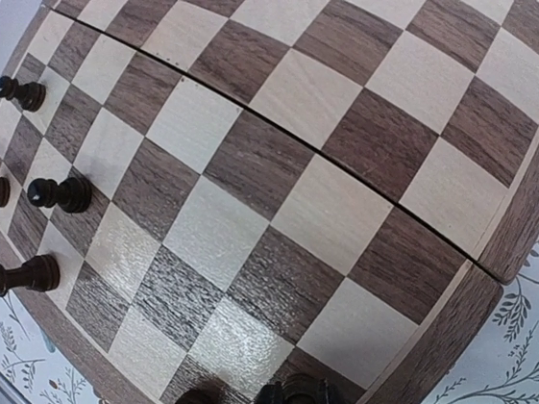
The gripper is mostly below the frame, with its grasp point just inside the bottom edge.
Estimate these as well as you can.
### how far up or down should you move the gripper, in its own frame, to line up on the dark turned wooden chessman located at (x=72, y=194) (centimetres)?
Approximately 5.2 cm up.

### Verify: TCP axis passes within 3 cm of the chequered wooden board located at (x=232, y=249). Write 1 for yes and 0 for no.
0

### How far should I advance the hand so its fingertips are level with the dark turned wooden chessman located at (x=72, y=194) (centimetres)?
Roughly 4.5 cm.

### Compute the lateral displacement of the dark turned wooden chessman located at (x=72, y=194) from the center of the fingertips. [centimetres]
It comes to 9.1 cm left.

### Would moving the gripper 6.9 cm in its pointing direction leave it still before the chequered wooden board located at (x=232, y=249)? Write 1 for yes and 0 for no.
0

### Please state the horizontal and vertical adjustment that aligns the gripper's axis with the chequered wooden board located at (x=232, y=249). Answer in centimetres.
Shift 2.3 cm left and 3.3 cm up.

